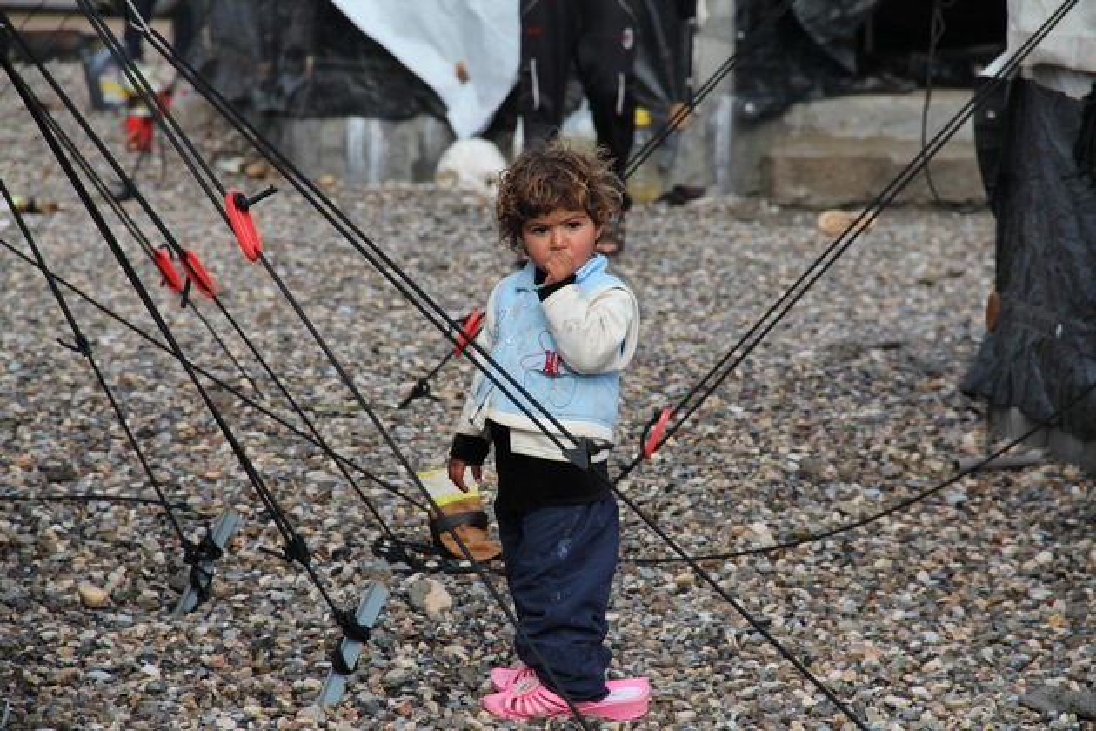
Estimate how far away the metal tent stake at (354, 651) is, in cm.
642.6
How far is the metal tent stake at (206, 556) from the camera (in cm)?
744.5
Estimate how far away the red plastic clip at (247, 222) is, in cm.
570.3
